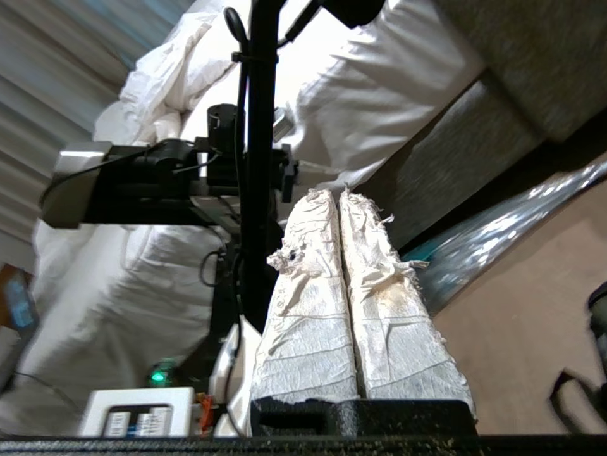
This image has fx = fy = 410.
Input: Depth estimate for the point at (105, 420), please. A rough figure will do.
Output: 54cm.
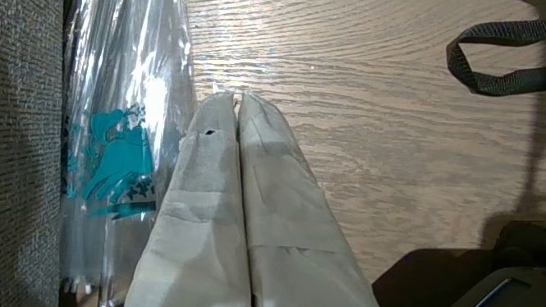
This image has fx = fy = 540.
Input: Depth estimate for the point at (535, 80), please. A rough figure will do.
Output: 61cm.
